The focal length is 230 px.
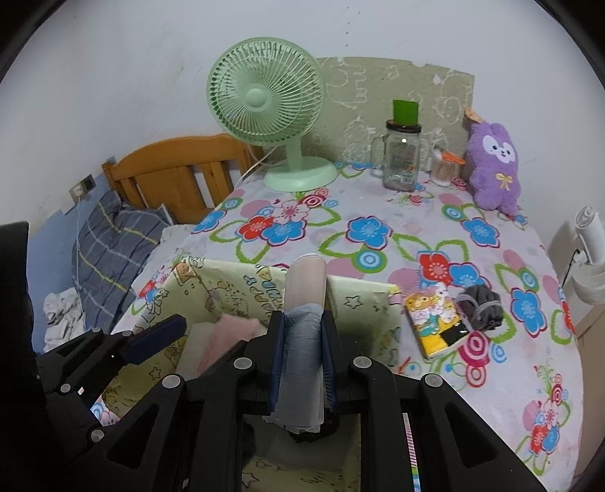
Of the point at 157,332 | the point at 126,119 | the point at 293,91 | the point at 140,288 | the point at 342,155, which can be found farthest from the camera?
the point at 126,119

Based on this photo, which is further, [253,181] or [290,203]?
[253,181]

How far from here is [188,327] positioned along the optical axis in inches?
8.04

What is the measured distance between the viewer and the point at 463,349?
0.647ft

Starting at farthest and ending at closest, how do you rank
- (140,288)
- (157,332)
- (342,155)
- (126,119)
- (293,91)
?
(126,119) → (342,155) → (140,288) → (293,91) → (157,332)

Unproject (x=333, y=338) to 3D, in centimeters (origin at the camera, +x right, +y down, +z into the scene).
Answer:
(1.4, 3.4, 9.5)

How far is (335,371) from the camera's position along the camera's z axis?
0.246 ft

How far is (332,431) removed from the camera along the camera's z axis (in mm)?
145

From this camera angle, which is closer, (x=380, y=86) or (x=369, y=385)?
(x=369, y=385)

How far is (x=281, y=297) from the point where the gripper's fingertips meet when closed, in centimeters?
6.9

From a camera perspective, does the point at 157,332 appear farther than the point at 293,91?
No

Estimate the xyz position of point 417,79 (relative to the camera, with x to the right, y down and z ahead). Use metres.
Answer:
(0.265, -0.409, 0.360)

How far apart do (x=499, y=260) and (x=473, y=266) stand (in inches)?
2.54

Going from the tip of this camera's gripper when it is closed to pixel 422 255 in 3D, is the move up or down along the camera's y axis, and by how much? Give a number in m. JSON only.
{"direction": "up", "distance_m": 0.042}

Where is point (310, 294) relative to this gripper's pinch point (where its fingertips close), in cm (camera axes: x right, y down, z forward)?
(0.4, -1.9, -1.1)

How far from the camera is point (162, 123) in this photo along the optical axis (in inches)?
24.60

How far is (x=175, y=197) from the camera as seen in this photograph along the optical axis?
83.1 centimetres

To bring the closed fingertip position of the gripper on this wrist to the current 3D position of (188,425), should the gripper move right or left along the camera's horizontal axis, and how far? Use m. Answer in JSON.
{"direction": "left", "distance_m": 0.041}

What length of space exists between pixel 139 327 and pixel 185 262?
3.02 inches

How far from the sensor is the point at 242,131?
37.7 cm

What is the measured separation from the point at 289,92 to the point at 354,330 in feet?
1.158

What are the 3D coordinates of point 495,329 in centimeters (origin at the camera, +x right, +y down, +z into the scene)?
(22.1, 7.9, 18.6)

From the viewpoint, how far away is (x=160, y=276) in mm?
339

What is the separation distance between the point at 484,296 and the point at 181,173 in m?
0.911

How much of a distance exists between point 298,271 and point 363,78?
1.732 ft

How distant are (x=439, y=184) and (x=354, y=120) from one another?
25.8 centimetres

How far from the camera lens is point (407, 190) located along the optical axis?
0.433m
